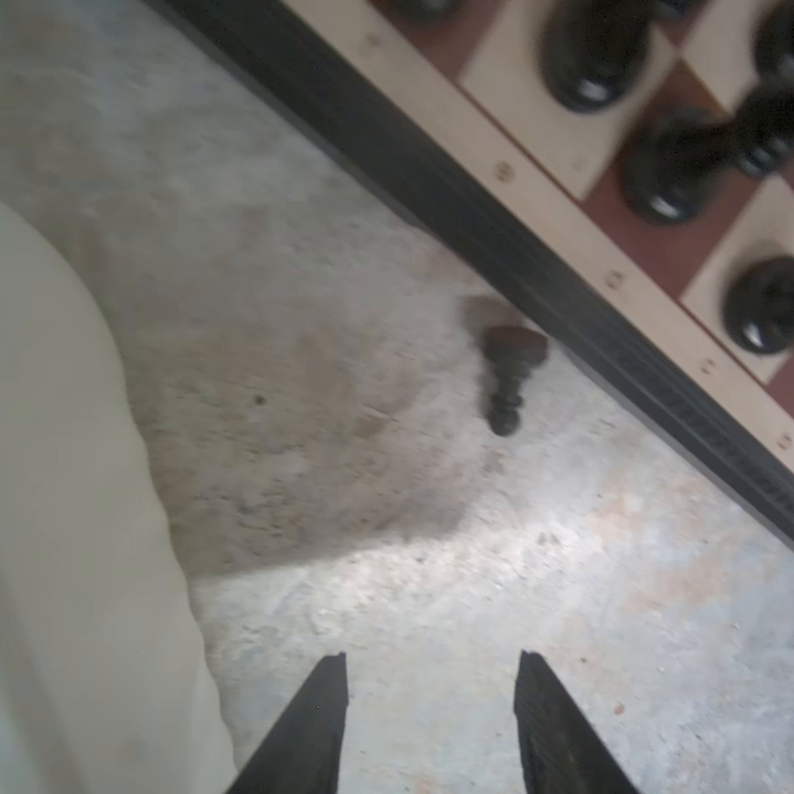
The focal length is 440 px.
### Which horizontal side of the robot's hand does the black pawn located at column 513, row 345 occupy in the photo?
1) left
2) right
2) right

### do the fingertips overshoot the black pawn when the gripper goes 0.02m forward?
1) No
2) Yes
1) No

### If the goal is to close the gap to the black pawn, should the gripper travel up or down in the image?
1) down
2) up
2) up

